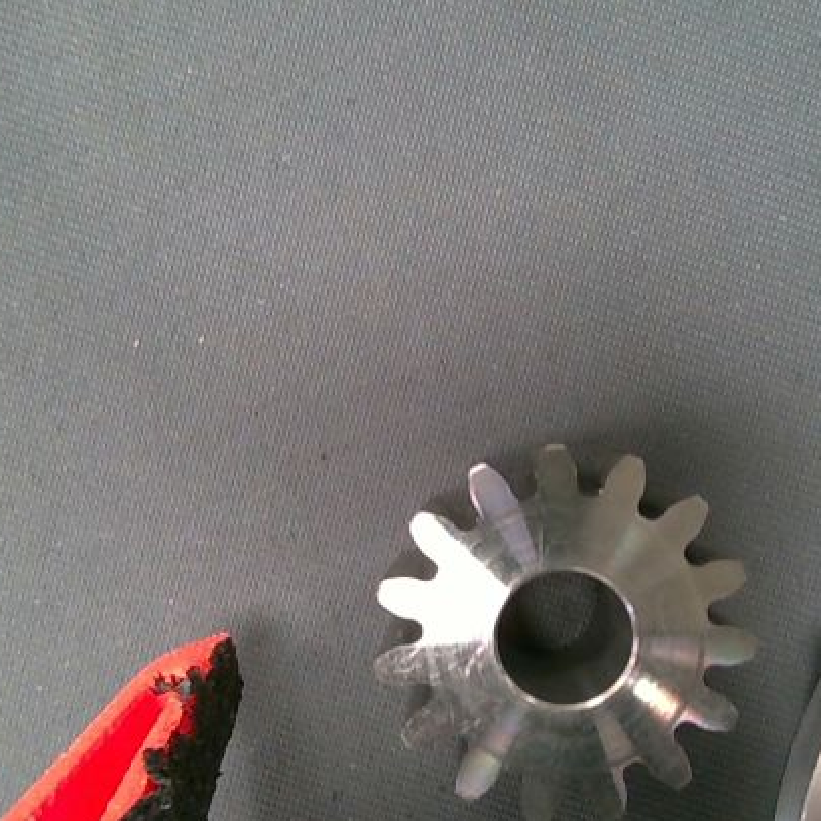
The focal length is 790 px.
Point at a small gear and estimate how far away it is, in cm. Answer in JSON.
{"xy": [563, 696], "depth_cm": 8.8}
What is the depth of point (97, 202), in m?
0.107
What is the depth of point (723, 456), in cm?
10.9
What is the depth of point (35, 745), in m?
0.111
